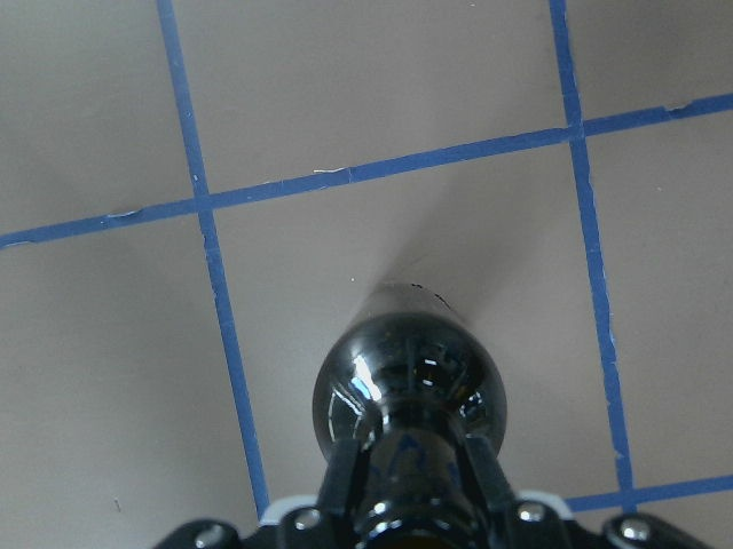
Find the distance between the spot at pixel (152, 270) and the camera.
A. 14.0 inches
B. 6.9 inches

A

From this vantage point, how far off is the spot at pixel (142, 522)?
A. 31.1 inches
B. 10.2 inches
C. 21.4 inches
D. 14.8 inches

D

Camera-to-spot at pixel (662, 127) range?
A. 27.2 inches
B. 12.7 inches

B

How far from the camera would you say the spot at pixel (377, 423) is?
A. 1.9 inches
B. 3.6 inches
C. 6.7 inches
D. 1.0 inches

C

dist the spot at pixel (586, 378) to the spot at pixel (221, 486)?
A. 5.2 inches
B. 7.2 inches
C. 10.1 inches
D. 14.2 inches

C

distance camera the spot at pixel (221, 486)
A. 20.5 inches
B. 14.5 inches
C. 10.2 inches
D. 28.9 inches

B

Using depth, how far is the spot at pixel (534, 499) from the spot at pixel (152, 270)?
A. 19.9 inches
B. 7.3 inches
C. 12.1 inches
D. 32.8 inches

C

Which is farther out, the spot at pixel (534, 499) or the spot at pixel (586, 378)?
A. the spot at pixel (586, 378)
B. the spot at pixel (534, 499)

A

